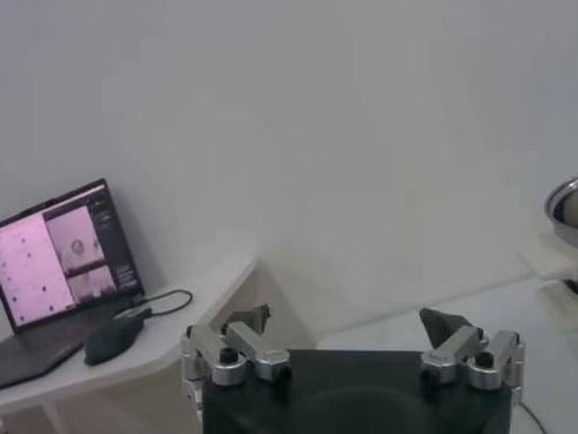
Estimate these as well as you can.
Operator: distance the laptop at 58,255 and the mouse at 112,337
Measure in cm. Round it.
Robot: 39
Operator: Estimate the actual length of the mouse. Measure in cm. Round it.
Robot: 10
